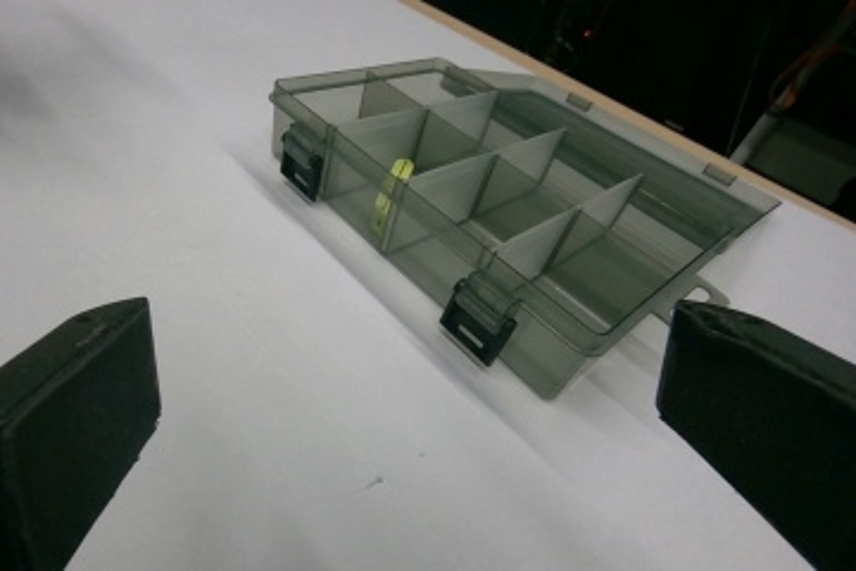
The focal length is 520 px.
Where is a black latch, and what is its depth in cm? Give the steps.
Position in the image: (303, 160)
Endpoints: (299, 192), (304, 133)
Span in the image = sqrt((304 - 299)**2 + (192 - 133)**2) = 59 px
True span ~ 3.0 cm
Depth = focal length * true span / span in the image = 520 * 3.0 / 59 = 26.4 cm
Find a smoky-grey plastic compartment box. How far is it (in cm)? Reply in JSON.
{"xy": [407, 124], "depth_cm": 26.8}
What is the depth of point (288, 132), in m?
0.249
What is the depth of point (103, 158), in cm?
25.7
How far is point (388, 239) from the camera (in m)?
0.232
